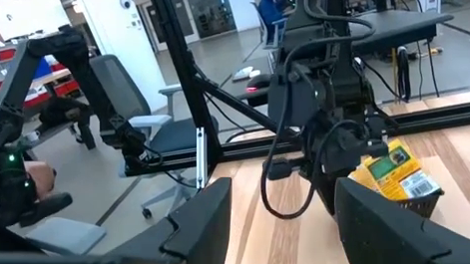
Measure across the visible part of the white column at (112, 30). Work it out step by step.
Actual span ≈ 56.0 cm
Endpoints: (95, 38), (139, 19)
Apparent span = sqrt((139 - 95)^2 + (38 - 19)^2) = 48 px
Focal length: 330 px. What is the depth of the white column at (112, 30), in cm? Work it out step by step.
Depth = focal length * actual span / apparent span = 330 * 56.0 / 48 = 385.0 cm
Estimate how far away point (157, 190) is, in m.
2.562
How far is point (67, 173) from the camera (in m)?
3.399
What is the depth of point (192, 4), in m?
5.431
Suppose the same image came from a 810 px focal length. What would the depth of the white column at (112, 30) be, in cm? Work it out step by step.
Depth = focal length * actual span / apparent span = 810 * 56.0 / 48 = 945.0 cm
